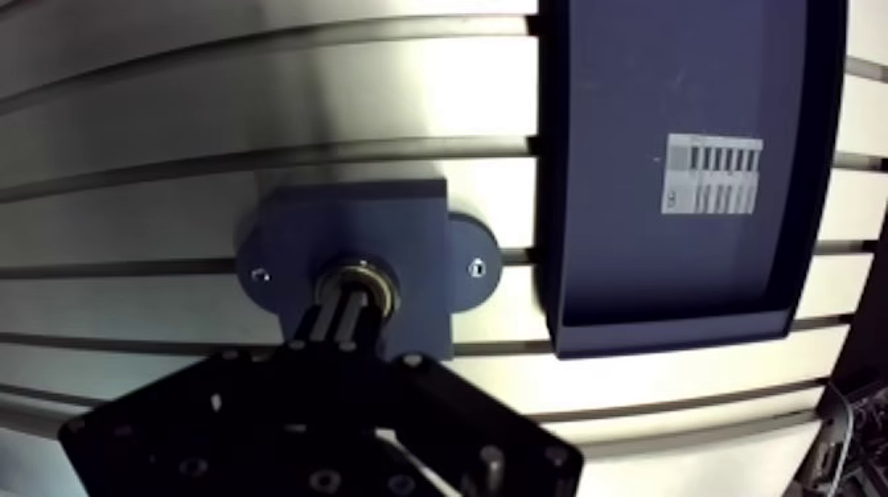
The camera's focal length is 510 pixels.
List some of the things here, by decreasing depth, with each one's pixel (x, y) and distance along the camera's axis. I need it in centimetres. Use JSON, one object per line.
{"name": "blue mounting block", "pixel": [439, 263], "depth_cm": 19.8}
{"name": "brass ring", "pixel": [381, 287], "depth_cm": 19.2}

